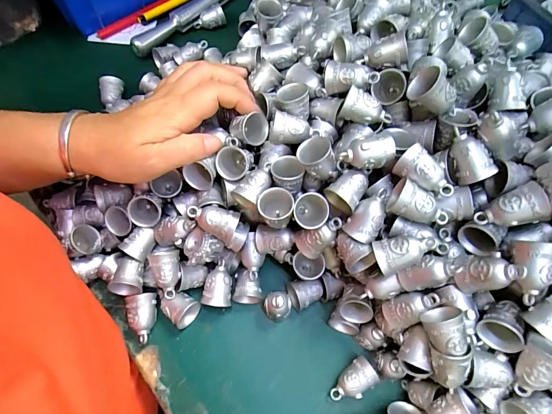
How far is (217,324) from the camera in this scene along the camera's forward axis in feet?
0.971

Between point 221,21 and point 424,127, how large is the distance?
0.298 m

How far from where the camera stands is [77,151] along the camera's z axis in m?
0.242

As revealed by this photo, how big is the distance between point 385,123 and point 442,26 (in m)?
0.100

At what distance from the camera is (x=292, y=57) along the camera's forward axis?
0.975 feet

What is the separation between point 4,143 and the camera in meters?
0.250

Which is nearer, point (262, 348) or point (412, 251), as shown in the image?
point (412, 251)

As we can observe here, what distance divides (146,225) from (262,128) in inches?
4.73

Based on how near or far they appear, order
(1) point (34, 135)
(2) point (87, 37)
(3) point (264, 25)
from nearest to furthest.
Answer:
(1) point (34, 135), (3) point (264, 25), (2) point (87, 37)

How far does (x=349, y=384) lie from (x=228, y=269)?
0.128 meters

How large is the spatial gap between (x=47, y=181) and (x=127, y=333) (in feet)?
0.455

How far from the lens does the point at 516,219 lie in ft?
0.694

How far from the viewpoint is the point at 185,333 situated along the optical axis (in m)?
0.292

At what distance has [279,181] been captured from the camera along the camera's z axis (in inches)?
9.92

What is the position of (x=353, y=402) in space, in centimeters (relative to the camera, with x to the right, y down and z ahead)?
(6.0, 15.2, 27.6)

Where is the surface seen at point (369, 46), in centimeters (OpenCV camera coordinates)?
(7.1, -12.2, 27.0)

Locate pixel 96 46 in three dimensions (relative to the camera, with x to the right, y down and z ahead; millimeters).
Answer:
(-215, -192, 424)

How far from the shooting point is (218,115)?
0.994ft

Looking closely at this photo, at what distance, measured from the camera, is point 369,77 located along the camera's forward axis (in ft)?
0.844

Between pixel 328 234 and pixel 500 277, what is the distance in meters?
0.107

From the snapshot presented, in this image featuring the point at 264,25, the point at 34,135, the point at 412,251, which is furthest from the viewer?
the point at 264,25

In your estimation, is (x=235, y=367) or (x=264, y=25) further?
(x=264, y=25)
